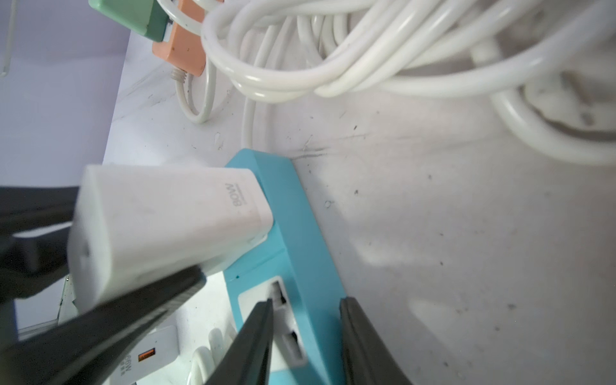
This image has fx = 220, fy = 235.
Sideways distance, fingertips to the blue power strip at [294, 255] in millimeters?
5 mm to the left.

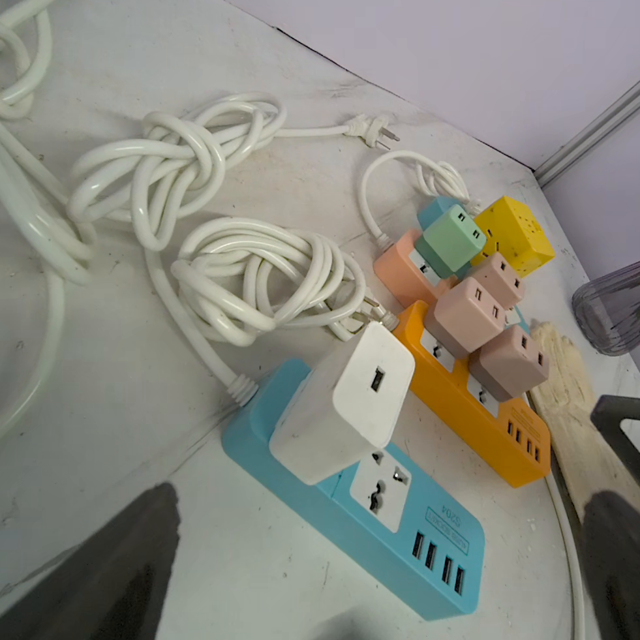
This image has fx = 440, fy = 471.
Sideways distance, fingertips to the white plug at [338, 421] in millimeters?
20 mm to the left.

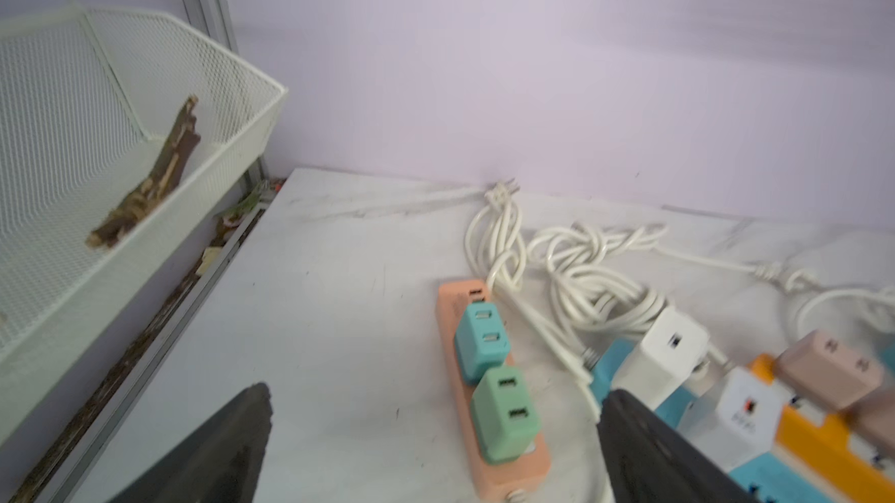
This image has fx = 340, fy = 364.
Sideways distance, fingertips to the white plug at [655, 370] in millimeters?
150 mm to the right.

